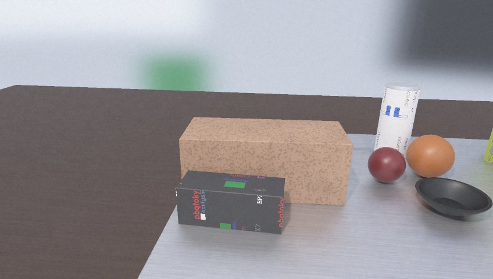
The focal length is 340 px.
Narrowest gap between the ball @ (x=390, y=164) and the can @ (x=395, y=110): 31 mm
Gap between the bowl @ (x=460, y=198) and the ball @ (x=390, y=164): 25 mm
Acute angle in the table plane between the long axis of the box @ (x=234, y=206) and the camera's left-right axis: 8 degrees
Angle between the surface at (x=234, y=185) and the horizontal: 0 degrees
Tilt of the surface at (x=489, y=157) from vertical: 0 degrees
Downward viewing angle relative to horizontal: 22 degrees
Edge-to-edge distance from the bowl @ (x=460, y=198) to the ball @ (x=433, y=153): 21 mm
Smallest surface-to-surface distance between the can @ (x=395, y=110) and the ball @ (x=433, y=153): 7 mm
